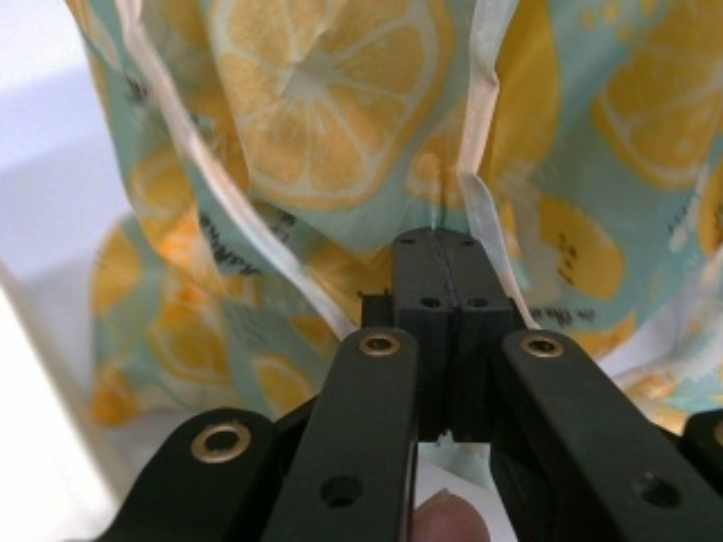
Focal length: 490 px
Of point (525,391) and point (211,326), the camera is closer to point (525,391).
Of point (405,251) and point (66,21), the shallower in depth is point (405,251).
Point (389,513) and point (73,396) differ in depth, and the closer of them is point (389,513).
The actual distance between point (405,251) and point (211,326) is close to 0.089 m.
